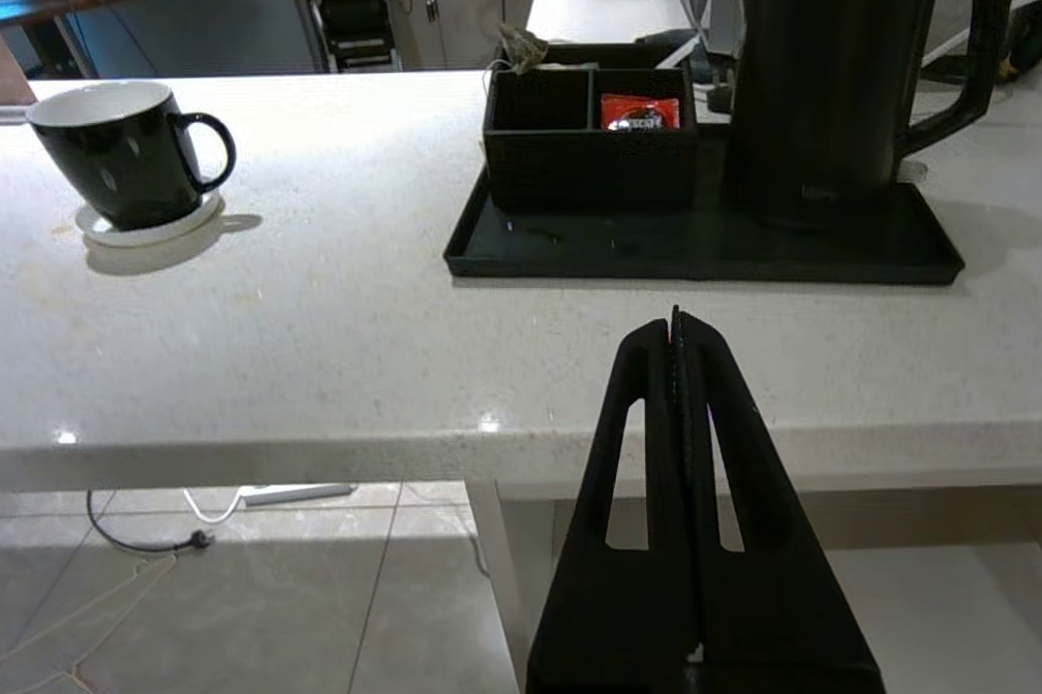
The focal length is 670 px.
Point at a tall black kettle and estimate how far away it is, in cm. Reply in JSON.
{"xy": [831, 93], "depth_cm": 43.9}
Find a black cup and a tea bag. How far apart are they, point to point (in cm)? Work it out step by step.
Black cup: at (123, 150), depth ~ 45.6 cm
Tea bag: at (519, 43), depth ~ 53.2 cm
Gap across the image ~ 28.5 cm
Depth gap = 53.2 - 45.6 = 7.6 cm
Distance = sqrt(gap across the image**2 + depth gap**2) = sqrt(28.5**2 + 7.6**2) = 29.5 cm
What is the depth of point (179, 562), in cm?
126.3
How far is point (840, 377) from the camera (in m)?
0.385
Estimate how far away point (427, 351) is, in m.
0.399
